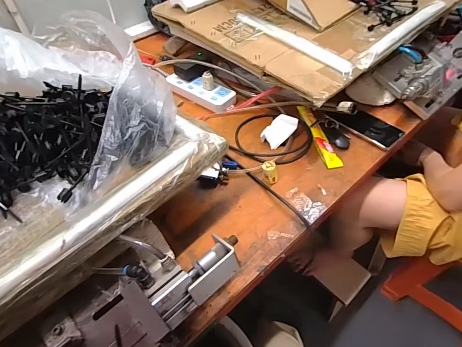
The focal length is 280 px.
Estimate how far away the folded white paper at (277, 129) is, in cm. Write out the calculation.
Opposite edges: (270, 148), (298, 119)
Actual size ~ 8.9 cm
Size in the image = sqrt((298 - 270)**2 + (148 - 119)**2) = 40 px
Depth = focal length * actual size / size in the image = 280 * 8.9 / 40 = 62.3 cm
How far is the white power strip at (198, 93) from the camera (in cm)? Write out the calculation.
Opposite edges: (168, 76), (233, 105)
Actual size ~ 19.0 cm
Size in the image = sqrt((233 - 168)**2 + (105 - 76)**2) = 71 px
Depth = focal length * actual size / size in the image = 280 * 19.0 / 71 = 74.9 cm
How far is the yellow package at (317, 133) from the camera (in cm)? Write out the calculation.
Opposite edges: (298, 105), (336, 168)
Actual size ~ 16.3 cm
Size in the image = sqrt((336 - 298)**2 + (168 - 105)**2) = 74 px
Depth = focal length * actual size / size in the image = 280 * 16.3 / 74 = 61.7 cm
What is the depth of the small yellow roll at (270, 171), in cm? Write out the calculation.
Opposite edges: (267, 161), (273, 184)
Actual size ~ 4.6 cm
Size in the image = sqrt((273 - 267)**2 + (184 - 161)**2) = 24 px
Depth = focal length * actual size / size in the image = 280 * 4.6 / 24 = 53.7 cm
